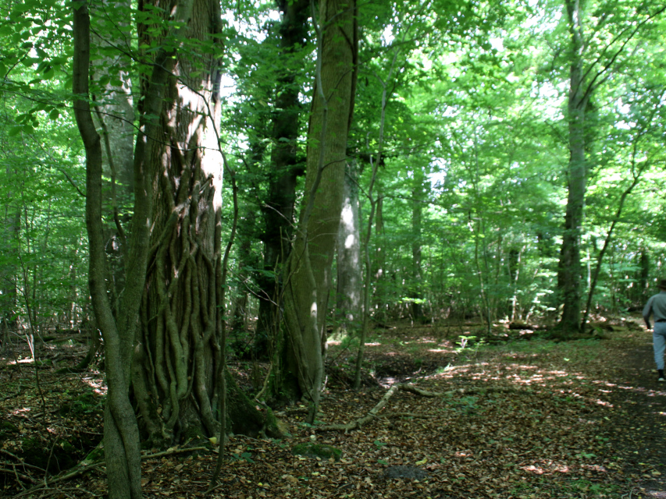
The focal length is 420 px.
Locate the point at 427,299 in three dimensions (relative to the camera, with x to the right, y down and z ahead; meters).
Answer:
(4.02, 2.14, 17.91)

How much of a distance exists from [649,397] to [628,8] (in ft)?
33.9

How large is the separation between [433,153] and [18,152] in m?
7.32

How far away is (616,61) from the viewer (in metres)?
12.7

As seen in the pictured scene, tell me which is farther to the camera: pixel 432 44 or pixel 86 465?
pixel 432 44

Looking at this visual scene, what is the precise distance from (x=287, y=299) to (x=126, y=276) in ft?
9.86

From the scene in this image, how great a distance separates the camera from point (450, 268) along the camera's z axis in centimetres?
1475

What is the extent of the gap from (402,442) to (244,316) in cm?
509

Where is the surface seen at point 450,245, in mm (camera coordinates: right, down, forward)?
(4130, -124, 14754)

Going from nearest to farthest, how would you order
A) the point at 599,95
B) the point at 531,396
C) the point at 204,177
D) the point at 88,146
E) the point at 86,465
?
the point at 88,146 < the point at 86,465 < the point at 204,177 < the point at 531,396 < the point at 599,95

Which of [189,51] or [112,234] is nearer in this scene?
[189,51]

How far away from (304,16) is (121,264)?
5833 mm

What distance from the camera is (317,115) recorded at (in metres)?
5.73

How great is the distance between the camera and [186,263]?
378cm

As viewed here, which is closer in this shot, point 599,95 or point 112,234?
point 112,234

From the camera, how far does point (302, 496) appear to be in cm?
305

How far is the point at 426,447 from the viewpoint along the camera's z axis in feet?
13.9

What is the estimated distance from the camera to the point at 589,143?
11.5 m

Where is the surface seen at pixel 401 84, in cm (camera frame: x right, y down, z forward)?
(117, -281, 717)

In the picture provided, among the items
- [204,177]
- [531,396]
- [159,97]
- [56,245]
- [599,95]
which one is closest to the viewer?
[159,97]

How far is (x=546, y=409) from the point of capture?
17.6 feet

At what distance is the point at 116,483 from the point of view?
222cm

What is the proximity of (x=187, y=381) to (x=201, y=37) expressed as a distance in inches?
127
